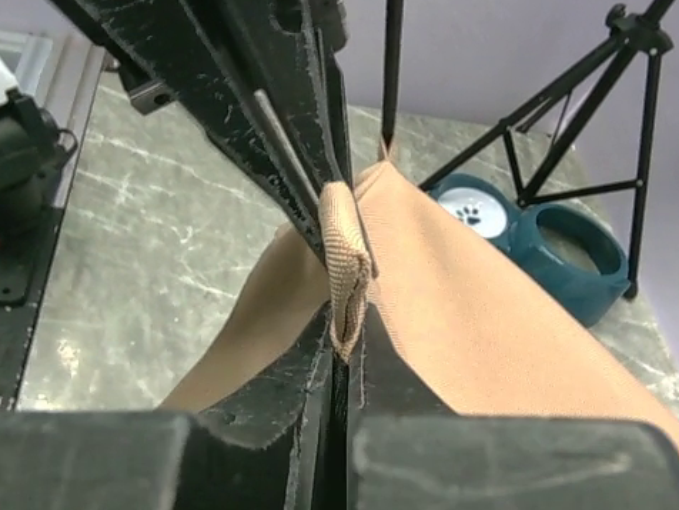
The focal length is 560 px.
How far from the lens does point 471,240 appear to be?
20.5 centimetres

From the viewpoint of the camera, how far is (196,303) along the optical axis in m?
0.559

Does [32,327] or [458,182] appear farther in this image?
[458,182]

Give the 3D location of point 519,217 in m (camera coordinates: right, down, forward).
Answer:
(0.225, -0.046, 0.687)

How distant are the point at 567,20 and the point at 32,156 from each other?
690 millimetres

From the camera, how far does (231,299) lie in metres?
0.570

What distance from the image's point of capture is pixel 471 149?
65.4 centimetres

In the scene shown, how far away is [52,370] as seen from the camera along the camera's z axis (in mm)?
489

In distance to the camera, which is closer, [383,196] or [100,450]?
[100,450]

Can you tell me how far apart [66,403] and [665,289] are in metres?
0.691

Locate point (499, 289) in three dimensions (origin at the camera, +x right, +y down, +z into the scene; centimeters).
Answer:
(5.6, 1.2, 19.5)

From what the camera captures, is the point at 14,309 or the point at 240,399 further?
the point at 14,309

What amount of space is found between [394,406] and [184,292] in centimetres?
50.9

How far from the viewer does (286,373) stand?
0.316ft

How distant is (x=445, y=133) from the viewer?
821 millimetres

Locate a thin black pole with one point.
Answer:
(394, 23)

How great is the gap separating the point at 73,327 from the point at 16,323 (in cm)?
4.6

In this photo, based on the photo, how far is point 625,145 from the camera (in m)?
0.786
